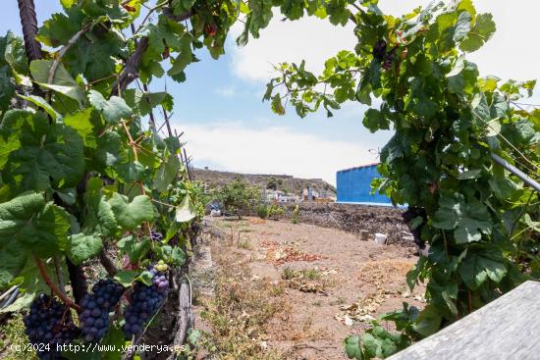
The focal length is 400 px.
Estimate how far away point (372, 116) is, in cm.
140.1
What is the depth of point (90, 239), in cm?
69.3
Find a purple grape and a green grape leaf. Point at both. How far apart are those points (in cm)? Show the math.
Purple grape: pixel (144, 302), depth ≈ 92.6 cm
Green grape leaf: pixel (462, 219), depth ≈ 109.2 cm
Offset in the image plane ≈ 83.3 cm
Depth offset = 109.2 - 92.6 = 16.6 cm
Total distance = √(offset in the image plane² + depth offset²) = √(83.3² + 16.6²) = 84.9 cm
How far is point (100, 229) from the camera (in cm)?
71.4
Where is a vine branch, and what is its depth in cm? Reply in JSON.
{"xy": [137, 59], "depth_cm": 90.8}
